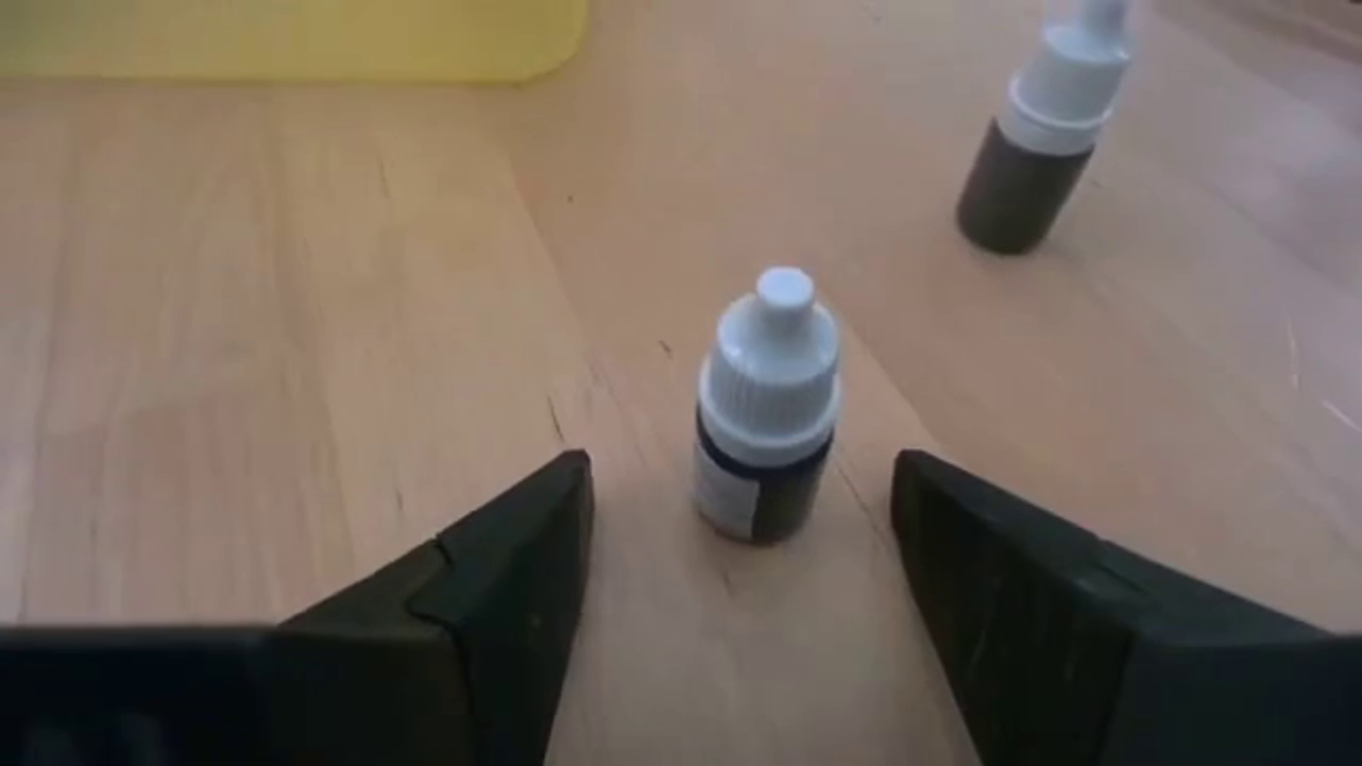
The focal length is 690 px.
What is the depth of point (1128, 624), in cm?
5.9
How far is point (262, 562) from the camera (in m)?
0.10
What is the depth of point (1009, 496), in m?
0.09
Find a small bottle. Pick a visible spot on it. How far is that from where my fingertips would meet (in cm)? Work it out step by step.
Where the fingertips would meet: pixel (746, 496), depth ~ 10.9 cm
Small bottle: pixel (769, 405), depth ~ 7.4 cm
Ahead = object depth - fingertip depth = 7.4 - 10.9 = -3.5 cm
Right of the fingertips ~ -0.1 cm
Down from the fingertips ~ -1.6 cm
Straight-line distance = sqrt(ahead**2 + right**2 + down**2) = sqrt((-3.5)**2 + (-0.1)**2 + (-1.6)**2) = 3.8 cm
